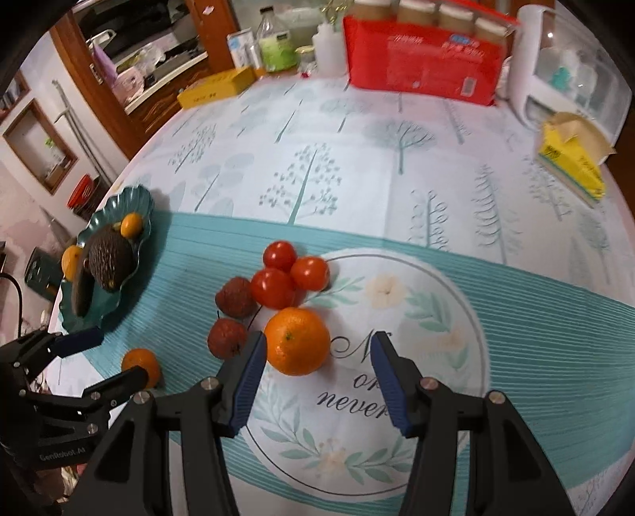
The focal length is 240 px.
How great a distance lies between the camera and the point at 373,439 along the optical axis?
13.8 centimetres

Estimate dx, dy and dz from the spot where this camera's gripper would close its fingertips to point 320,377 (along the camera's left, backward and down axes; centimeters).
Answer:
(0.0, -3.4, 3.8)

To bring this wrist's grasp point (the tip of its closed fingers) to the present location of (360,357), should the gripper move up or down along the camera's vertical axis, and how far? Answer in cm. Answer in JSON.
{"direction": "down", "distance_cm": 2.4}

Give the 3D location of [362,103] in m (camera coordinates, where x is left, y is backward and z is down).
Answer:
(-0.069, -0.313, -0.270)

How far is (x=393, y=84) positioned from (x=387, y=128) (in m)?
0.142

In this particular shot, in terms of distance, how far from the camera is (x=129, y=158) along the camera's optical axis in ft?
2.820

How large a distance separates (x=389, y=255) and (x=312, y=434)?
0.153 meters

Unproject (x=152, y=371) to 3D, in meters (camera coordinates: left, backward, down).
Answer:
(0.142, -0.159, 0.084)

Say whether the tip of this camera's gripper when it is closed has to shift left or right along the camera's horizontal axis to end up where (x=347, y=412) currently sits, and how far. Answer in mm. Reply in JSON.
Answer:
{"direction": "right", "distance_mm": 19}

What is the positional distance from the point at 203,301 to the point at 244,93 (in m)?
0.470

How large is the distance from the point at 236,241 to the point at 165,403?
0.179 metres

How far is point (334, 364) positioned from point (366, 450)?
0.231ft

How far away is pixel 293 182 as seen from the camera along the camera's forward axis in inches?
9.74

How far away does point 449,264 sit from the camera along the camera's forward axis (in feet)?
0.604

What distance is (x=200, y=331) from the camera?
7.49 inches

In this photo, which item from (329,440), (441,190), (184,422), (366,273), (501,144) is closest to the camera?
(184,422)

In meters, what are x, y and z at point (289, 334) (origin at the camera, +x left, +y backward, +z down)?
(0.018, -0.144, 0.037)

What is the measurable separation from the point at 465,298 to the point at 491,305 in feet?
0.085

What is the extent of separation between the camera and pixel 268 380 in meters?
0.166

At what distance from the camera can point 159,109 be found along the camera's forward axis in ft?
3.035

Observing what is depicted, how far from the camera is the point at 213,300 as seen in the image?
0.660 feet

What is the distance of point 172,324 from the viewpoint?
197 millimetres

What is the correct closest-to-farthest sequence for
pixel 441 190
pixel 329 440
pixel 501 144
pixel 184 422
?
1. pixel 184 422
2. pixel 329 440
3. pixel 441 190
4. pixel 501 144

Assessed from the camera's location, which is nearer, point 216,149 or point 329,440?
point 329,440

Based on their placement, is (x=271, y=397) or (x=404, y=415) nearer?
(x=404, y=415)

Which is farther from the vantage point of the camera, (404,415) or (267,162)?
(267,162)

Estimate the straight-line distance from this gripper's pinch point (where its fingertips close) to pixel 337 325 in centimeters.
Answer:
5.0
